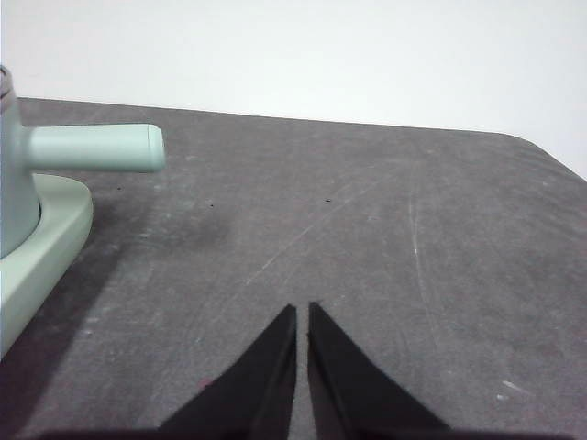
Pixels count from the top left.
[request] What is the depth value of the surface at <293, 146>?
[reply] 60 cm
[request] For the log: distance between the surface at <337, 75> and the surface at <376, 81>?
[reply] 7 cm
[request] whats closer to the camera the surface at <376, 81> or the surface at <113, 404>
[reply] The surface at <113, 404>
[request] Between the surface at <293, 190> and the surface at <464, 127>, which is at greater depth?
[reply] The surface at <464, 127>
[request] Taking 22 cm as the threshold, is the surface at <226, 159> beyond it from the camera? True or false?
[reply] True
